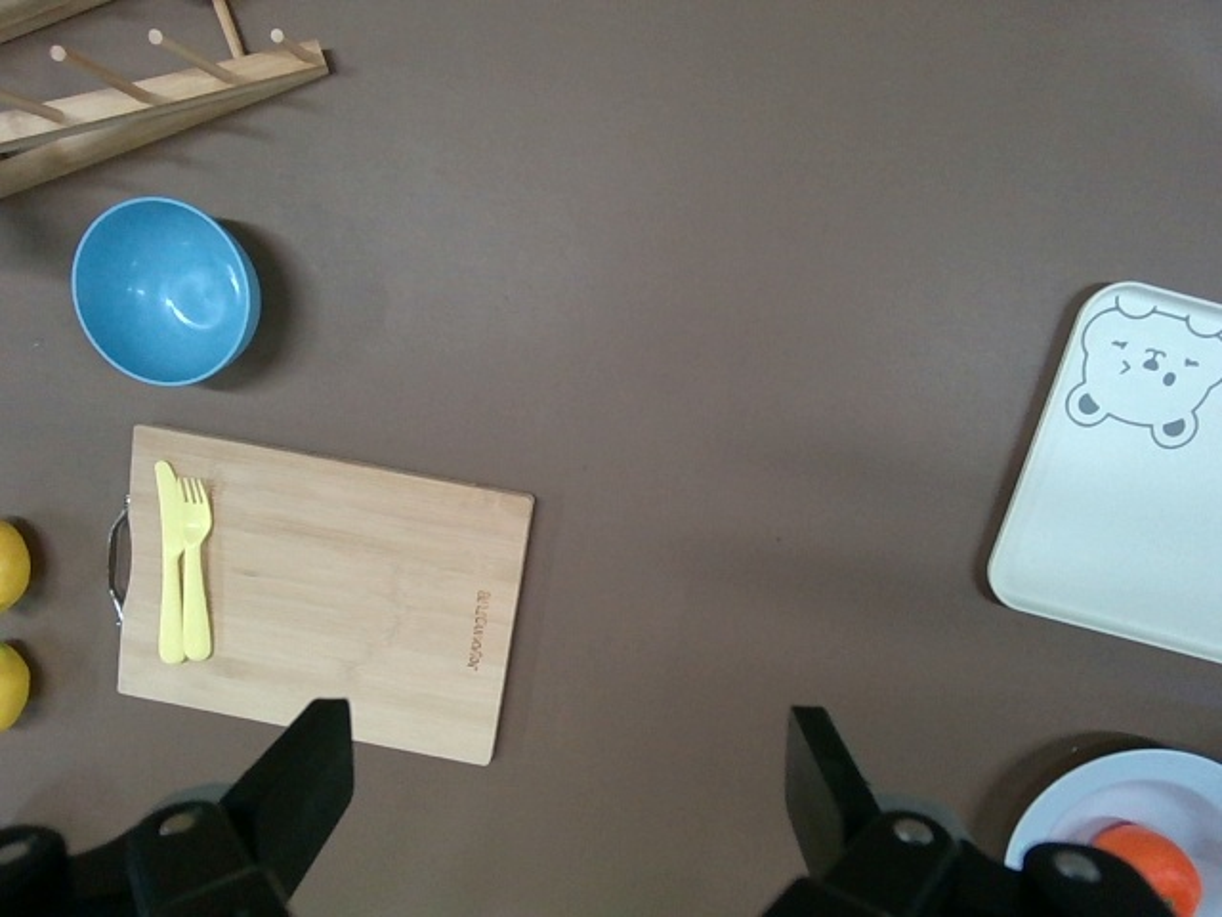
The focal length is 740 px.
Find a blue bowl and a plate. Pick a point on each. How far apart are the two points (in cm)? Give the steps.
Blue bowl: at (163, 281), depth ≈ 56.9 cm
Plate: at (1165, 791), depth ≈ 61.2 cm
Offset across the image ≈ 90.9 cm
Depth offset = 61.2 - 56.9 = 4.3 cm
Total distance = sqrt(offset across the image^2 + depth offset^2) = sqrt(90.9^2 + 4.3^2) = 91.0 cm
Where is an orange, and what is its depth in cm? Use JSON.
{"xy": [1142, 849], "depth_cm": 59.0}
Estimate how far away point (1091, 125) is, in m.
0.543
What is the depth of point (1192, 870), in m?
0.586
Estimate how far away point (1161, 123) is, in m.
0.542
